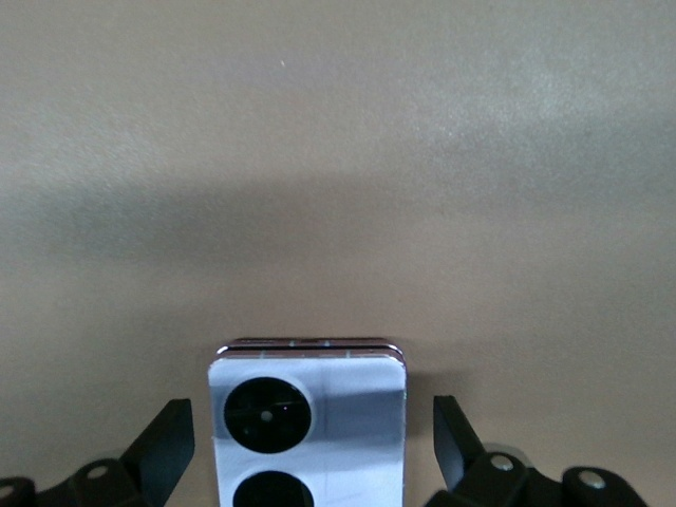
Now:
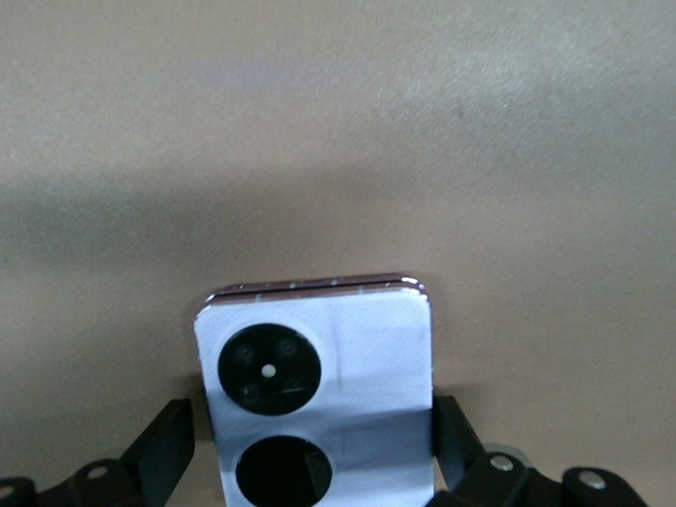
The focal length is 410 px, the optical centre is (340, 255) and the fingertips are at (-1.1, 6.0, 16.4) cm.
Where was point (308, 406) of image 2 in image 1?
[298, 448]
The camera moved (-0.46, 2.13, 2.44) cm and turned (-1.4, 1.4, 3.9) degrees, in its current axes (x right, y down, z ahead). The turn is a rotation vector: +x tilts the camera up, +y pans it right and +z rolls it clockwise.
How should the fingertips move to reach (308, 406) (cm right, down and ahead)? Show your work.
In image 1: (298, 448)
Lens distortion: small
Corrected for the turn = (298, 448) rotated by (1.4, -1.4, -3.9) degrees = (301, 439)
Parallax in y = 439 − 406 = 33 px
Pixels from centre = 439 − 255 = 184 px
Depth = (focal length × move down − pixels from centre × move ahead) ÷ parallax = (410 × 2.13 − 184 × 2.44) ÷ 33 = (873.3 − 448.96) ÷ 33 = 424.34 ÷ 33 = 12.9 cm
Right of the camera = (x − centre x) × depth ÷ focal length = (308 − 340) × 12.9 ÷ 410 = -1.0 cm
Down from the camera = (y − centre y) × depth ÷ focal length = (406 − 255) × 12.9 ÷ 410 = 4.8 cm
Offset = (right, down, depth) − fingertips = (-1.0, 4.8, 12.9) − (-1.1, 6.0, 16.4) = (0.1, -1.2, -3.5) cm
Would closing now pinch that exact spot? maybe
